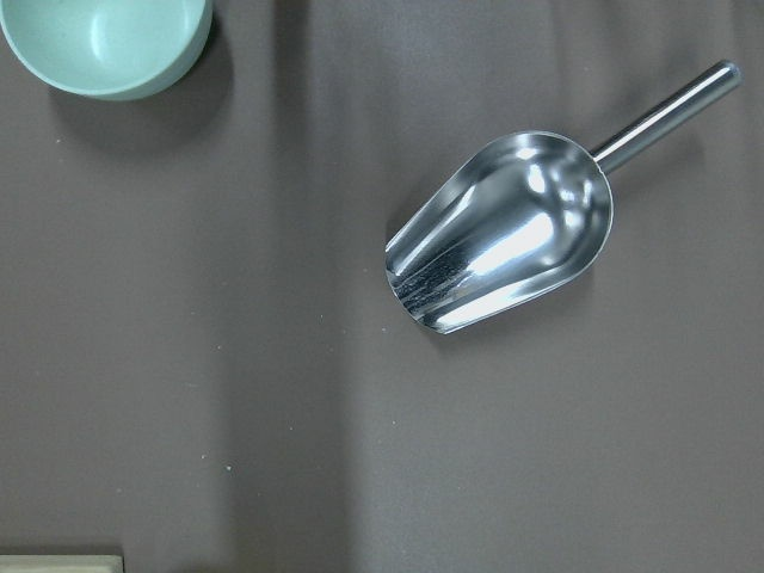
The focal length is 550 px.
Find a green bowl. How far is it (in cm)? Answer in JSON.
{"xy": [93, 48], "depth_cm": 38.6}
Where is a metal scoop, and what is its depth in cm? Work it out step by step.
Location: (516, 226)
Edge pixels: (517, 133), (610, 227)
Size in the image = sqrt((610 - 517)^2 + (227 - 133)^2) = 132 px
Actual size: about 8.1 cm
Depth = focal length * actual size / size in the image = 550 * 8.1 / 132 = 33.8 cm
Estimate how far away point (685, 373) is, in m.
0.37
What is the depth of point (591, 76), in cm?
37.9
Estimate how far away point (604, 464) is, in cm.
36.8
